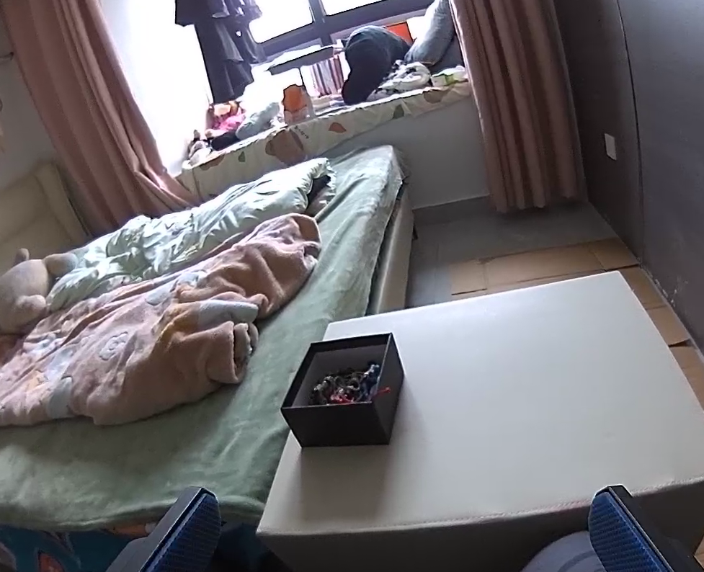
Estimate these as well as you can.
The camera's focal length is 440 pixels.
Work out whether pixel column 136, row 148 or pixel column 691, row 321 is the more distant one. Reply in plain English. My answer is pixel column 136, row 148.
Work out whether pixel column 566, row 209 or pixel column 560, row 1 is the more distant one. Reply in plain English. My answer is pixel column 566, row 209.
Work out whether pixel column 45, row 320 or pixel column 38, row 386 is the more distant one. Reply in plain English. My answer is pixel column 45, row 320.
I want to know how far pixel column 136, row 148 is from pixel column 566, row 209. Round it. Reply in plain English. I'd say 7 feet.
